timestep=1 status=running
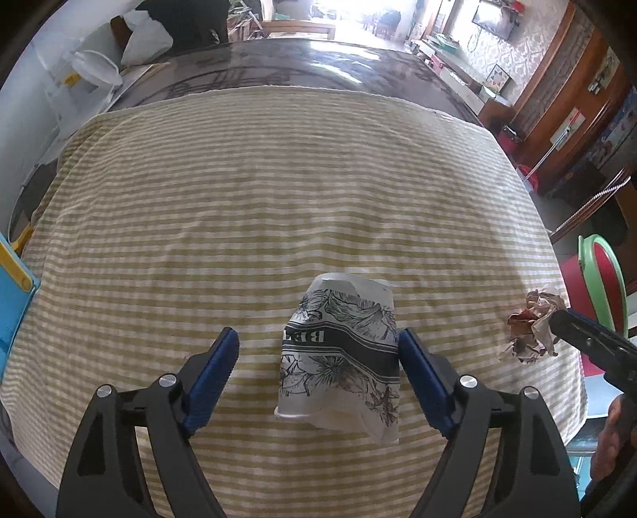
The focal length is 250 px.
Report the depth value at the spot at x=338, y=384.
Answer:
Around 9.9 cm.
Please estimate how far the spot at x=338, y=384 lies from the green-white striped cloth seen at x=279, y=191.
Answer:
Around 15.6 cm.
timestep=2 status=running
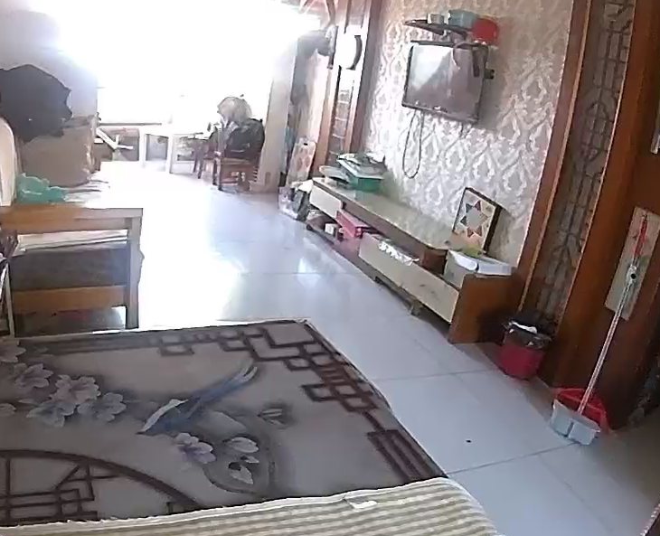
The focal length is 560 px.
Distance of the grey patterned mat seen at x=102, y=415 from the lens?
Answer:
Around 54.0 cm.
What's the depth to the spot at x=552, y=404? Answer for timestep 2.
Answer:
Around 232.8 cm.
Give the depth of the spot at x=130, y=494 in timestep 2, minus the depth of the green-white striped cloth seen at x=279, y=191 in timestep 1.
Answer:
24.2 cm.
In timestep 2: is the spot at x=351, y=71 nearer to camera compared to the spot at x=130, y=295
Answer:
No.
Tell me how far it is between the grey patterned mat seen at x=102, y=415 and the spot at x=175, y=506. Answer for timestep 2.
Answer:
Around 15.9 cm.
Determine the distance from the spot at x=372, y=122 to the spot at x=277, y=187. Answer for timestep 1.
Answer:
Around 15.9 cm.
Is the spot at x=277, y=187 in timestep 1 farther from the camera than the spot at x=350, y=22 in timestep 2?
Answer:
No.
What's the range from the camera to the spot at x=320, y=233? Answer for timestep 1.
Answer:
Around 18.4 cm.
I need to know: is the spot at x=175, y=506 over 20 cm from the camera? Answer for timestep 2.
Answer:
Yes.
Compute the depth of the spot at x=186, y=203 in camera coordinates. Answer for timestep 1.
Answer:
Around 18.3 cm.
